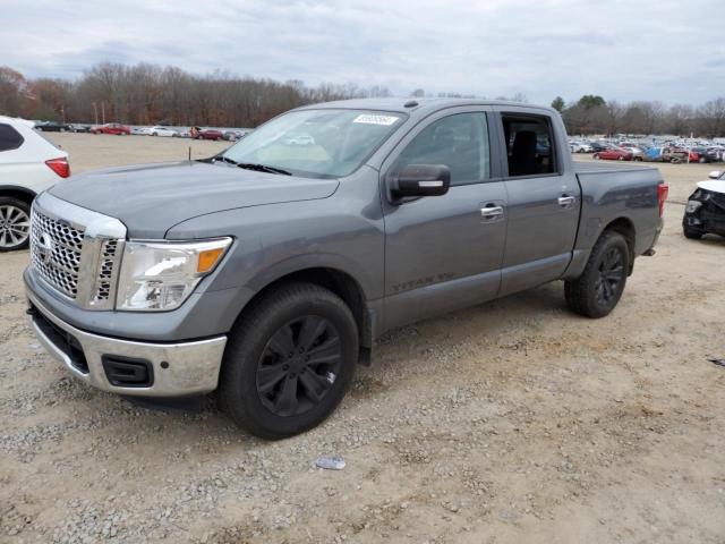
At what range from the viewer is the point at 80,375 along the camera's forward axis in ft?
9.08

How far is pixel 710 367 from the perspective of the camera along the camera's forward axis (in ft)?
14.5

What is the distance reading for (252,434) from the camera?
306 cm

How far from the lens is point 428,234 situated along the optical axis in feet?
11.7

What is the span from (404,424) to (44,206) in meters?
2.37

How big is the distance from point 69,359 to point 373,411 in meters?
1.72

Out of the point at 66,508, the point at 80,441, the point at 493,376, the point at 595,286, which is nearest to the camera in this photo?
the point at 66,508

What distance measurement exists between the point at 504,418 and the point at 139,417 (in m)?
2.18

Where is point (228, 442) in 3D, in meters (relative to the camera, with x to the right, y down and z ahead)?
(-0.74, 0.94, 3.14)

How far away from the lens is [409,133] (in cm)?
355

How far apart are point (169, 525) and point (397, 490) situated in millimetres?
1061

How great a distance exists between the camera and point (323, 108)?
428 centimetres

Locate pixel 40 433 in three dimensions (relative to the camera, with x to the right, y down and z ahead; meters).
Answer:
(-1.77, 0.89, 3.14)

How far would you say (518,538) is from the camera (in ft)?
8.25

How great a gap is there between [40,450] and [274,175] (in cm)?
197

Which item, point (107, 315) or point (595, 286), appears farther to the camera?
point (595, 286)

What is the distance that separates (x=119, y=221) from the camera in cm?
263

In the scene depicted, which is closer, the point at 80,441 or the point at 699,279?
the point at 80,441

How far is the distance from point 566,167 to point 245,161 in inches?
104

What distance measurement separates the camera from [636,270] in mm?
7441

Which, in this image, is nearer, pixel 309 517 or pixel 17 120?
pixel 309 517

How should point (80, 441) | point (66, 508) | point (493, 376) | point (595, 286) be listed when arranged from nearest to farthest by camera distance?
point (66, 508)
point (80, 441)
point (493, 376)
point (595, 286)

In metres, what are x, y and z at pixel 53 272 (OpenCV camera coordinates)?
(-1.61, 0.00, 2.98)
